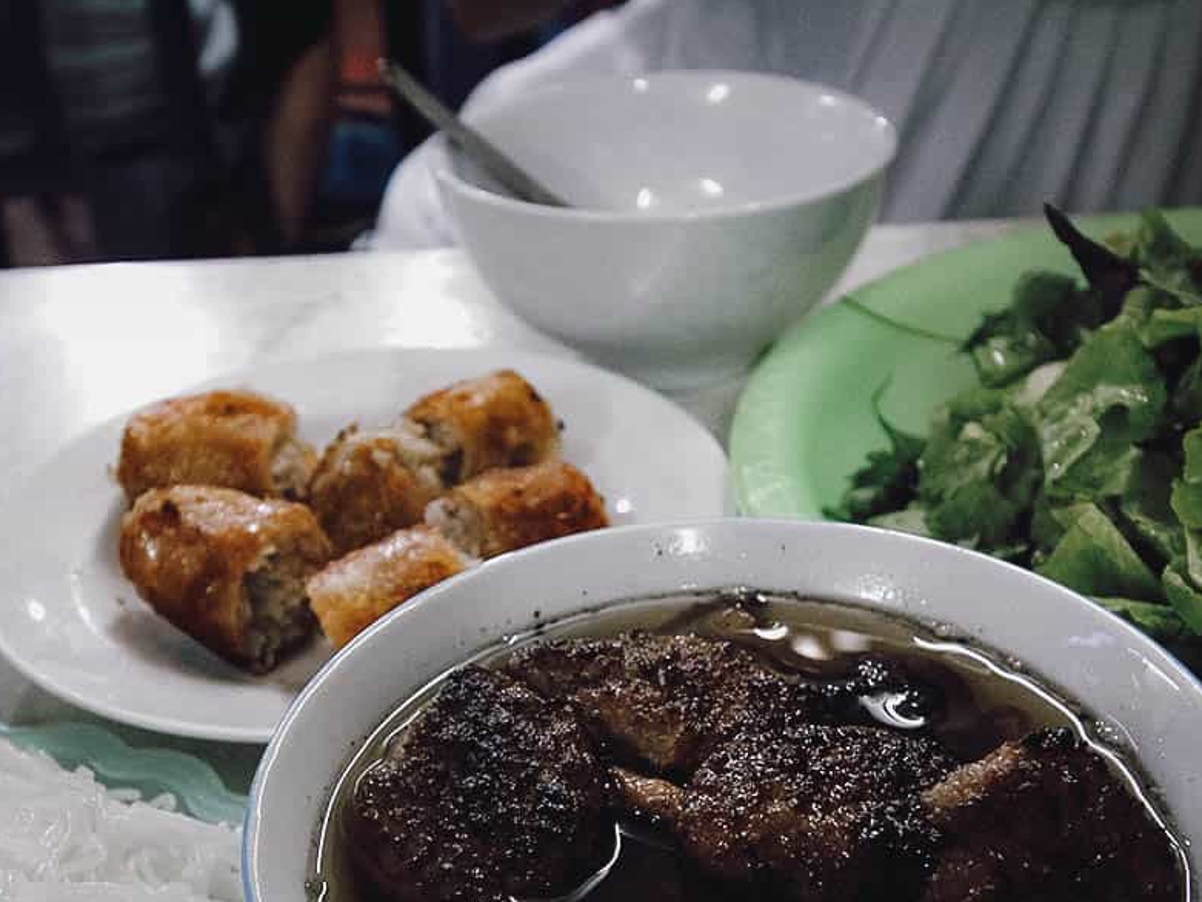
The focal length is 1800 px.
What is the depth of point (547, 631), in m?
0.334
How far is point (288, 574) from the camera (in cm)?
40.9
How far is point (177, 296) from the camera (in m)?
0.588
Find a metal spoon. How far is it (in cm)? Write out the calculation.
Position in the image: (467, 137)
Endpoints: (379, 66), (564, 207)
Size in the image = √((564 − 379)² + (207 − 66)²) = 233 px
Actual size ≈ 6.6 cm
Depth = focal length × actual size ÷ size in the image = 1800 × 6.6 ÷ 233 = 51.0 cm
